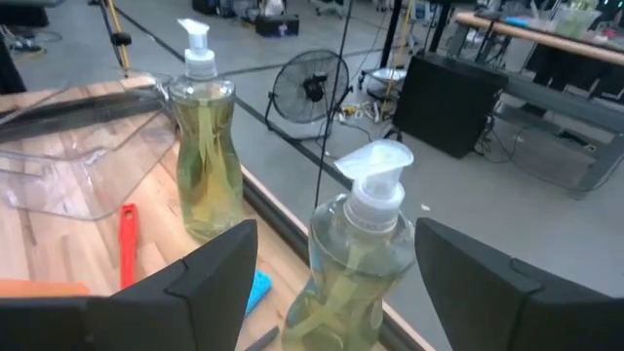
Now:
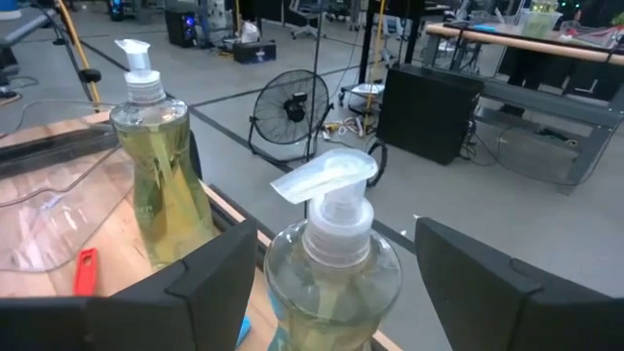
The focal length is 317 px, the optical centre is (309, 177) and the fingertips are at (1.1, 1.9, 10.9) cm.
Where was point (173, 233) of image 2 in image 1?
[210, 198]
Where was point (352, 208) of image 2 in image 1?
[388, 188]
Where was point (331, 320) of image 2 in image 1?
[358, 271]
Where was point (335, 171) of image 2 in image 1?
[380, 157]
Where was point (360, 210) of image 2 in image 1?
[394, 190]
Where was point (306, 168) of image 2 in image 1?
[358, 153]
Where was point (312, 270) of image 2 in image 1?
[349, 232]
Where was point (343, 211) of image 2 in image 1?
[381, 189]
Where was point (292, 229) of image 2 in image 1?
[334, 200]
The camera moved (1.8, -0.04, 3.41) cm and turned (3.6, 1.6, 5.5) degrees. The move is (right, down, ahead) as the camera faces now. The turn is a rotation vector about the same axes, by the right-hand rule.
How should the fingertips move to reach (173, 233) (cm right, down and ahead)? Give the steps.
In image 1: (210, 198)
Lens distortion: small
Corrected for the turn = (210, 198) rotated by (-3.6, -1.6, -5.5) degrees = (203, 228)
Shift in x = 203 - 173 = 30 px
Pixels from centre = 203 - 309 = -106 px
Depth = (focal length * move right - pixels from centre * move ahead) / shift = (317 * 1.8 - (-106) * 3.41) / 30 = (570.6 - (-361.46)) / 30 = 932.06 / 30 = 31.1 cm
Right of the camera = (x - centre x) * depth / focal length = (173 - 309) * 31.1 / 317 = -13.3 cm
Down from the camera = (y - centre y) * depth / focal length = (233 - 177) * 31.1 / 317 = 5.5 cm
From the fingertips = (right, down, depth) - fingertips = (-13.3, 5.5, 31.1) - (1.1, 1.9, 10.9) = (-14.4, 3.6, 20.2) cm
Between the fingers? no
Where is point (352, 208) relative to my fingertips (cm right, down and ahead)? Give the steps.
In image 1: (388, 188)
Lens distortion: small
Corrected for the turn = (388, 188) rotated by (-3.6, -1.6, -5.5) degrees = (381, 201)
Shift in x = 381 - 352 = 29 px
Pixels from centre = 381 - 309 = 72 px
Depth = (focal length * move right - pixels from centre * move ahead) / shift = (317 * 1.8 - 72 * 3.41) / 29 = (570.6 - 245.52) / 29 = 325.08 / 29 = 11.2 cm
Right of the camera = (x - centre x) * depth / focal length = (352 - 309) * 11.2 / 317 = 1.5 cm
Down from the camera = (y - centre y) * depth / focal length = (208 - 177) * 11.2 / 317 = 1.1 cm
From the fingertips = (right, down, depth) - fingertips = (1.5, 1.1, 11.2) - (1.1, 1.9, 10.9) = (0.4, -0.8, 0.3) cm
Between the fingers? maybe
